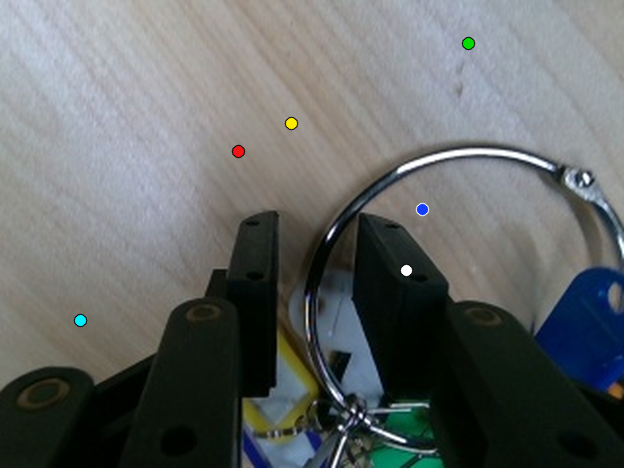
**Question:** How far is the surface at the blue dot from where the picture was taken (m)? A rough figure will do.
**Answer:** 0.11 metres, roughly.

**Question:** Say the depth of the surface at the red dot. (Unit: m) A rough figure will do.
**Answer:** 0.10 metres from the camera.

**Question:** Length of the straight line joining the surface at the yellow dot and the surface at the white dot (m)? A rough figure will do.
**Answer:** Approximately 0.05 metres.

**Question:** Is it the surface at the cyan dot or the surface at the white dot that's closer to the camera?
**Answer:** It looks like the surface at the white dot is nearer.

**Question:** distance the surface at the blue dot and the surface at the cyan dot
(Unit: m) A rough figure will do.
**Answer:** Close to 0.10 metres.

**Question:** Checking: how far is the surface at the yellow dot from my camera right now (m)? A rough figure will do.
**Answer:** 0.10 metres, roughly.

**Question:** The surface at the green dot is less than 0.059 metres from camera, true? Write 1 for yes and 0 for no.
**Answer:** 0

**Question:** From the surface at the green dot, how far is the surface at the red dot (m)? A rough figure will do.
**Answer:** Roughly 0.06 metres in a straight line.

